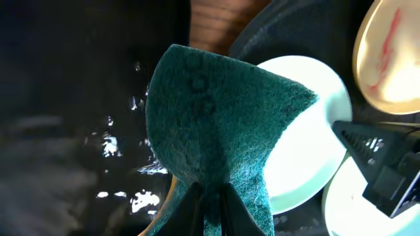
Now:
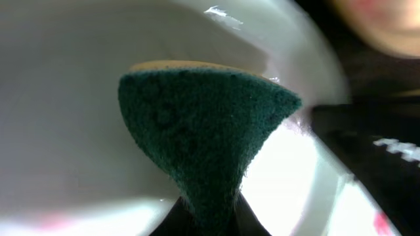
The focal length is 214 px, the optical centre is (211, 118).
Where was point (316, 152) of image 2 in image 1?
[336, 142]
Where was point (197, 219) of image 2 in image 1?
on the gripper
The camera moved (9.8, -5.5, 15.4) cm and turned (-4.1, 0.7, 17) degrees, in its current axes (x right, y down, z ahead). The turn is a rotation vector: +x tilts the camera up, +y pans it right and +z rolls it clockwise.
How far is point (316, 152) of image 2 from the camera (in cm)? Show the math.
Match in image 1: (336, 142)
Lens distortion: small
Corrected for the turn = (336, 142) rotated by (4.1, -0.7, -17) degrees = (332, 90)
Parallax in y = 90 - 152 = -62 px
Pixels from centre = 90 - 118 = -28 px
Depth = (focal length * move down - pixels from centre * move ahead) / parallax = (214 * (-5.5) - (-28) * 15.4) / (-62) = (-1177 - (-431.2)) / (-62) = -745.8 / (-62) = 12.0 cm
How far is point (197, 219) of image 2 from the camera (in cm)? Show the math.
Match in image 1: it moves with the camera, so can't triangulate
Depth: about 6.5 cm
